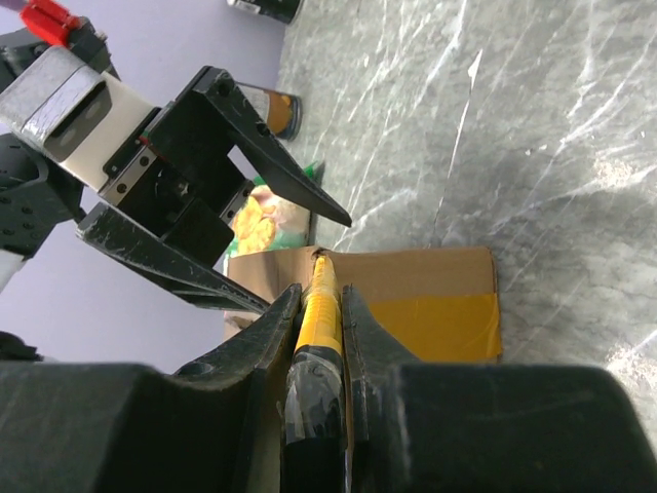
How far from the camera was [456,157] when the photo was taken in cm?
32.4

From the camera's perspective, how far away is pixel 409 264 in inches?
9.58

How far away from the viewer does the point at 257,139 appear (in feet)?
0.815

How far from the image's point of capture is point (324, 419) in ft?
0.241

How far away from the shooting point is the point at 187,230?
264mm

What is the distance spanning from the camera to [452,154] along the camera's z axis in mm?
328

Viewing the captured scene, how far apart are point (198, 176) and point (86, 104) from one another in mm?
73

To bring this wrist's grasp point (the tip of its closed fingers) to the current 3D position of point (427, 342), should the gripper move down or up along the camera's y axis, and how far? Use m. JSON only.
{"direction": "down", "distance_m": 0.041}

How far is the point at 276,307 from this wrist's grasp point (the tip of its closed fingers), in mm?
33

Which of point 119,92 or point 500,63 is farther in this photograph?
point 500,63

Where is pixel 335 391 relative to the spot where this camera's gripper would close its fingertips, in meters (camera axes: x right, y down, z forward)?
(0.005, 0.010, -0.070)

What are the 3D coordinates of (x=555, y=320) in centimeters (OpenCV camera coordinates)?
(13.2, 4.6, 24.1)

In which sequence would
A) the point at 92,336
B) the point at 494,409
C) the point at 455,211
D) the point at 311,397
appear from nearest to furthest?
the point at 494,409 → the point at 311,397 → the point at 455,211 → the point at 92,336

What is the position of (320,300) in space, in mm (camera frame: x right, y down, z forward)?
(-5, 17, 123)

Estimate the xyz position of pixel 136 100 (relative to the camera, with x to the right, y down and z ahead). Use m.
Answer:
(-0.112, -0.081, 0.225)

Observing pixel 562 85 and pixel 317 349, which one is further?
pixel 562 85

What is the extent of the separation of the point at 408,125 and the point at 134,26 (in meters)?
0.540

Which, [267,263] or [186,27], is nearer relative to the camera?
[267,263]

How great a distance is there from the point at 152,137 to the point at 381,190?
243 millimetres

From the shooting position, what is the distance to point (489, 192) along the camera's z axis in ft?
0.957

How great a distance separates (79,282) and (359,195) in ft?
1.871

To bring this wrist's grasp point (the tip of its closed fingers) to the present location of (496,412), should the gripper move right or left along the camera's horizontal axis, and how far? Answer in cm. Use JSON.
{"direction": "right", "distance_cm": 1.8}

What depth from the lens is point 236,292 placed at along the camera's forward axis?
238mm

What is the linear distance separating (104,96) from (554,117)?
0.859ft

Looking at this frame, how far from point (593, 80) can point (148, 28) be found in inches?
26.90

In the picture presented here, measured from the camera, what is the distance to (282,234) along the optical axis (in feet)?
1.761

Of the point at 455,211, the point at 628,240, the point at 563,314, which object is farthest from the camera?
the point at 455,211
